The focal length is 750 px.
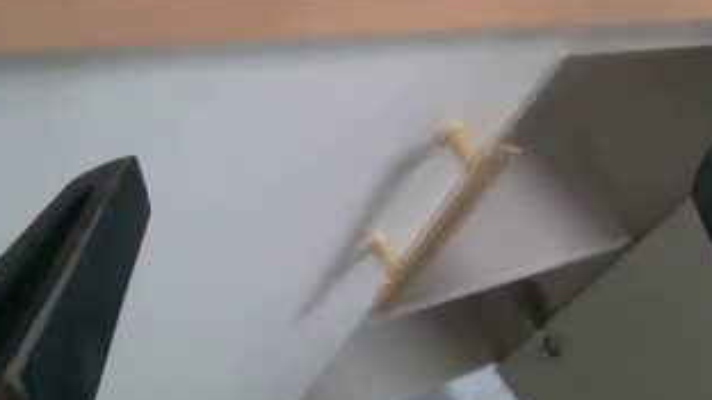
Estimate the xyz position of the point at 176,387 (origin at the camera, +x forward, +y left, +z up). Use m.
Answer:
(0.441, 0.106, -0.111)

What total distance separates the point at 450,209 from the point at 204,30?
0.639 feet

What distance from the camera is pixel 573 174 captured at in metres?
0.745

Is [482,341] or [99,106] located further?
[482,341]

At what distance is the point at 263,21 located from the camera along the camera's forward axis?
191 mm

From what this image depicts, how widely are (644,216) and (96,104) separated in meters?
0.670

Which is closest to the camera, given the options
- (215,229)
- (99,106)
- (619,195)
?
(99,106)

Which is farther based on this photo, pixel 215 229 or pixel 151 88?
pixel 215 229

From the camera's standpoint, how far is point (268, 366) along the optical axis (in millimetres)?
493

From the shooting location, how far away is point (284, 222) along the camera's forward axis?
0.322 metres

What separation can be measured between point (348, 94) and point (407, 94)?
2.9 centimetres

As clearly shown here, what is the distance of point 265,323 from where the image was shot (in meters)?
0.417

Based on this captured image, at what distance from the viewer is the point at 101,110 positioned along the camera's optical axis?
0.687ft

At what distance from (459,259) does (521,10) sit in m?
0.409

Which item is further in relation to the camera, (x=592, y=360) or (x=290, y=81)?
(x=592, y=360)

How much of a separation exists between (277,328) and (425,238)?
114 mm

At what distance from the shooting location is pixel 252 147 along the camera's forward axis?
0.852ft

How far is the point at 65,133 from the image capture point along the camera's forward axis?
0.211 m

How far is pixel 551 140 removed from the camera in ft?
2.457

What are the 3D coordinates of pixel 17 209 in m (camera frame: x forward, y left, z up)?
(0.231, 0.104, -0.003)

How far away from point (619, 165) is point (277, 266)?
0.527 metres

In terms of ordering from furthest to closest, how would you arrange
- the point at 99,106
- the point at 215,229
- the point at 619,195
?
the point at 619,195, the point at 215,229, the point at 99,106

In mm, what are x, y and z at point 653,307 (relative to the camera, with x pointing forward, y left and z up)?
(783, -317, -114)
